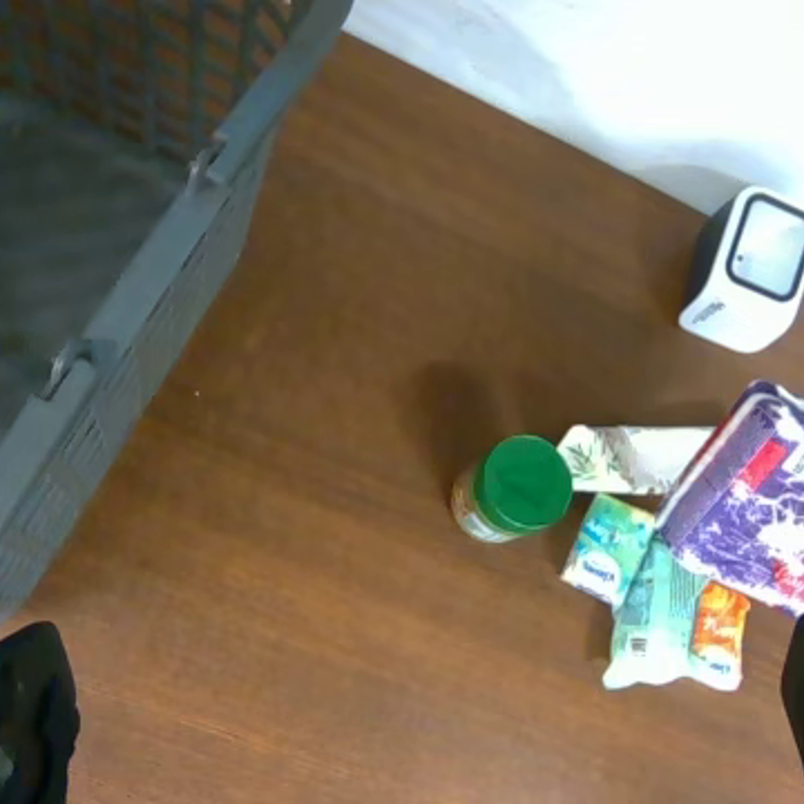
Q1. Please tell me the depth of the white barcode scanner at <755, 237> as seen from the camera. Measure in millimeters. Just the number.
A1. 643

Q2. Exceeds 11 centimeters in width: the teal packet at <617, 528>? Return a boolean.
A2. false

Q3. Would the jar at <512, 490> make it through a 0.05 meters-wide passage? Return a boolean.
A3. false

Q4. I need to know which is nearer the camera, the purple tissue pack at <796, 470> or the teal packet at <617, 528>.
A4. purple tissue pack

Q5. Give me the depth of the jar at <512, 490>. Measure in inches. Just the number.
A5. 20

